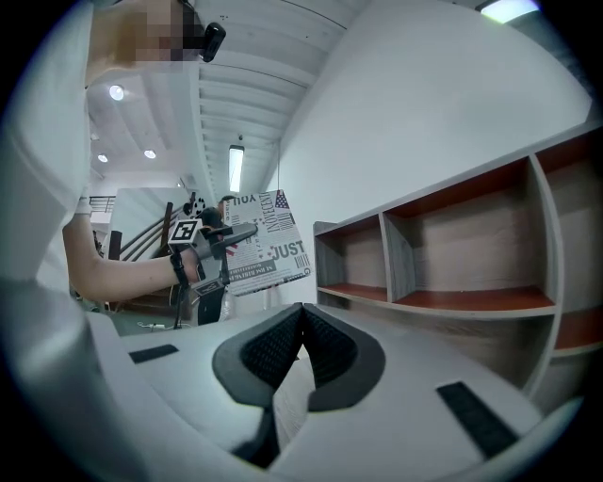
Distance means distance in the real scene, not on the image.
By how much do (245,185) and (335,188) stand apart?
3138 mm

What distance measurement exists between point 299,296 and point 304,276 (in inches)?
33.66

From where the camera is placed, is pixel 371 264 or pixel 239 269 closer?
pixel 239 269

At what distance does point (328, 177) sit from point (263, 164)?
2.194 metres

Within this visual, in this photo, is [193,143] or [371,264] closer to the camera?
[371,264]

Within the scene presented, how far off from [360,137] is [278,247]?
60.5 cm

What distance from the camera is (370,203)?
499 mm

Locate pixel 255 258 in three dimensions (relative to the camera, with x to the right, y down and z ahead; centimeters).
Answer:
(-9.9, 4.4, 29.4)

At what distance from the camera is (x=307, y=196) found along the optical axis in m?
0.992

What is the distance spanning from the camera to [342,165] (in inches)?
25.68

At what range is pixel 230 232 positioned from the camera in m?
0.290

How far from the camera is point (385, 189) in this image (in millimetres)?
438

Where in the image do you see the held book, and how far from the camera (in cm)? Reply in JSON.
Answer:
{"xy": [270, 246], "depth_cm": 31.0}

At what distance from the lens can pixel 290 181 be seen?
134.1 centimetres

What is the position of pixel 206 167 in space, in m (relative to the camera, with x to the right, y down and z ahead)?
(-1.845, -1.370, 2.286)

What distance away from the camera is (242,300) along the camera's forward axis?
127.8 centimetres

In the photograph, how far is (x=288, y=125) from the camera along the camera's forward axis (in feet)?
5.125
